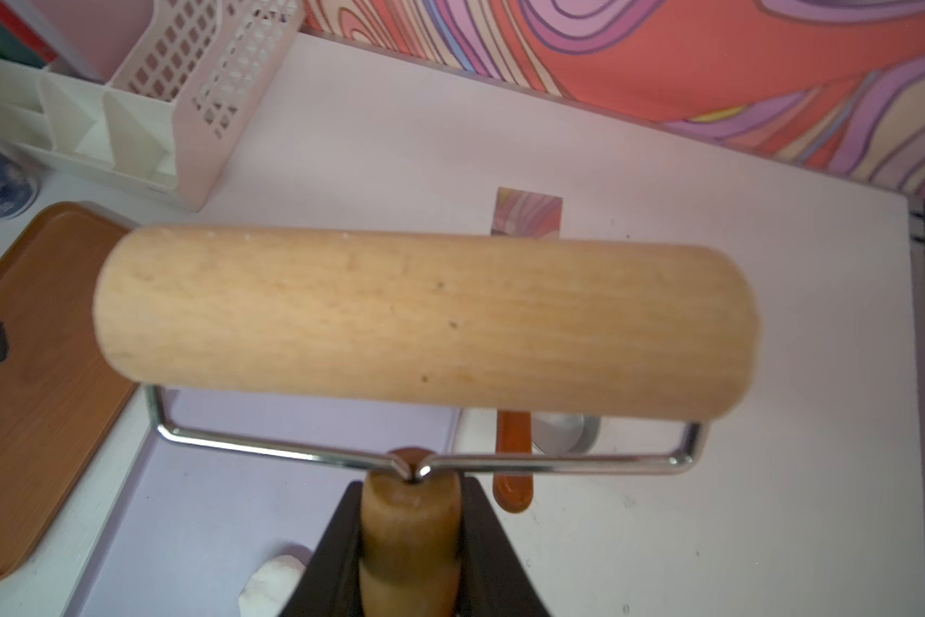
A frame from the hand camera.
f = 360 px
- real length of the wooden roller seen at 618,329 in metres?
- 0.127 meters
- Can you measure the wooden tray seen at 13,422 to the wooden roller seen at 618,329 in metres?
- 0.515 meters
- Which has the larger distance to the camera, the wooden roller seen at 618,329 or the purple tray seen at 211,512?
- the purple tray
